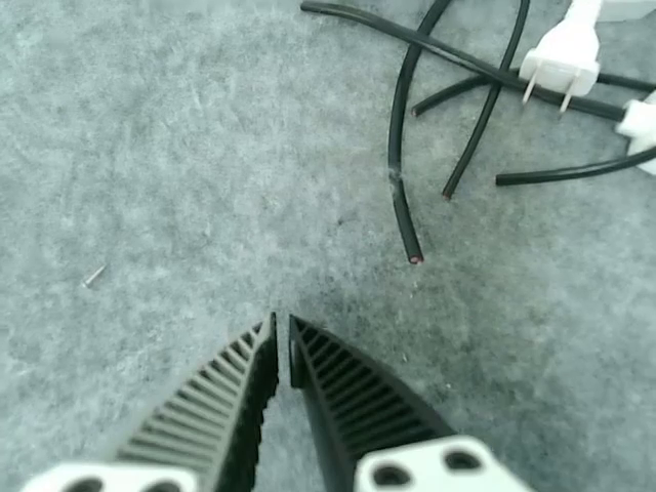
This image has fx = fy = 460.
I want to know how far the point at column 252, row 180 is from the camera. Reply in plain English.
I'd say 0.168 m.
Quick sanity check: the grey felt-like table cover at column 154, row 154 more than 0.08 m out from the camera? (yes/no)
yes
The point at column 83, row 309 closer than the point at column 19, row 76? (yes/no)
yes
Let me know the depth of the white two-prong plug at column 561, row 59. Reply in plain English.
The depth is 0.155 m.
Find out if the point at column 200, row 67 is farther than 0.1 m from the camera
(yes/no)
yes
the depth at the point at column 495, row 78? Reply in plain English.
0.173 m from the camera.
